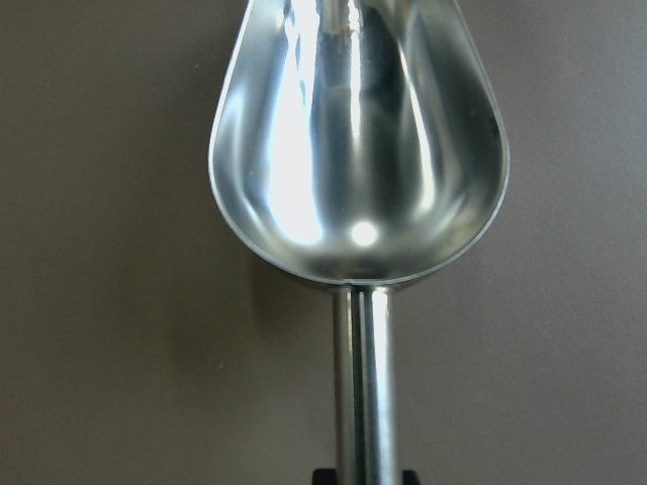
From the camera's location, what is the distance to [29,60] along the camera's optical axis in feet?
0.735

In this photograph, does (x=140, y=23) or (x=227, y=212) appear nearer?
(x=227, y=212)

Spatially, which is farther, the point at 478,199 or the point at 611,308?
the point at 611,308

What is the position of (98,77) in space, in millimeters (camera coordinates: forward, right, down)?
(220, -107, -77)

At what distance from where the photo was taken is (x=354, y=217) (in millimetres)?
166

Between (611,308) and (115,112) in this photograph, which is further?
(115,112)

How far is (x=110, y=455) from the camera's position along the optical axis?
19.5cm

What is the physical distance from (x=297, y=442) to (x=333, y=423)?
16 millimetres

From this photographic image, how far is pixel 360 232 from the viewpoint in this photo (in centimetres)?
16.3

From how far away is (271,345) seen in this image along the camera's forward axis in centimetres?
19.7

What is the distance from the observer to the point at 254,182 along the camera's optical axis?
0.162 meters

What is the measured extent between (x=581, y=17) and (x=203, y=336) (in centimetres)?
22.0

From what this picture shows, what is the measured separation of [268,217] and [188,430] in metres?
0.100

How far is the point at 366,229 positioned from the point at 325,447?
0.305 feet

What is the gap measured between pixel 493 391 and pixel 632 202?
9.9 centimetres

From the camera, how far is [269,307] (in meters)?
0.200

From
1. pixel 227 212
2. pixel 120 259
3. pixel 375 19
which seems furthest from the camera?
pixel 120 259

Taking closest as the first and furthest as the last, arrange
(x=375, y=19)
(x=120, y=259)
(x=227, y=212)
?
(x=227, y=212) < (x=375, y=19) < (x=120, y=259)

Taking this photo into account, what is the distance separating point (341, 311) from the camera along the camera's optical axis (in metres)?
0.118

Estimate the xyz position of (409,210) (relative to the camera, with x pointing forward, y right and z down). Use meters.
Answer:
(0.164, 0.030, -0.011)

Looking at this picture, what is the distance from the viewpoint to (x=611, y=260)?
19.4 centimetres

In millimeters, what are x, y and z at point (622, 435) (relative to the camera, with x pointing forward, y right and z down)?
(184, 118, 77)

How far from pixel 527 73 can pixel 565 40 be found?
23 millimetres
